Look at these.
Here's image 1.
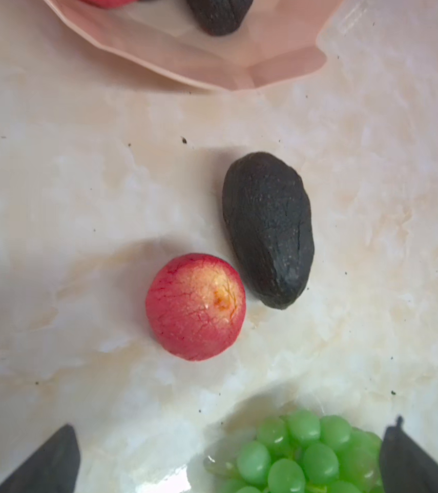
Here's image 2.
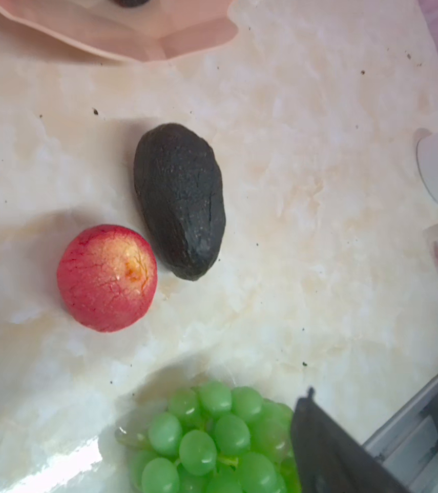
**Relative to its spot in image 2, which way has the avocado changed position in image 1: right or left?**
right

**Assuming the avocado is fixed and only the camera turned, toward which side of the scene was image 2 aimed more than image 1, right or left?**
right

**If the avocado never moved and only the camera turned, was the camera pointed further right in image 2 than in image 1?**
yes

